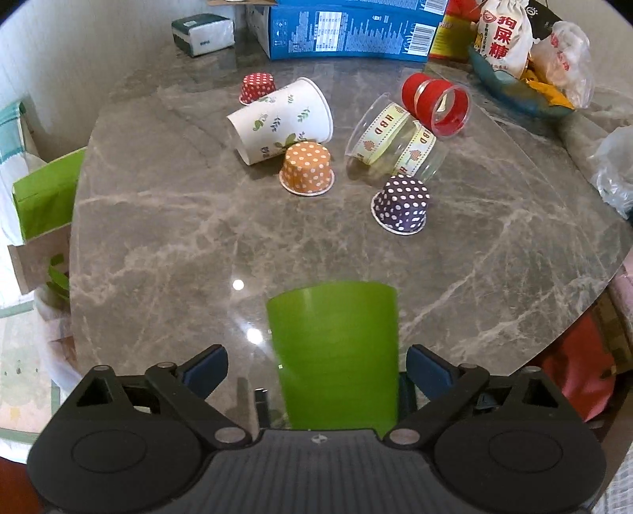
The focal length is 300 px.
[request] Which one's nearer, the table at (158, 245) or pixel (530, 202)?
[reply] The table at (158, 245).
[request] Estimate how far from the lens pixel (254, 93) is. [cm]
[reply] About 29.1 cm.
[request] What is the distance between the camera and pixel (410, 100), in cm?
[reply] About 29.3 cm.
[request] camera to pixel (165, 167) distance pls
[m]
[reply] About 0.253 m.
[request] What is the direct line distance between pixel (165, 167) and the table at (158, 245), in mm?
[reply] About 95 mm.
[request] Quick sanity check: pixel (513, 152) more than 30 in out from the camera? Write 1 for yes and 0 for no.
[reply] 0
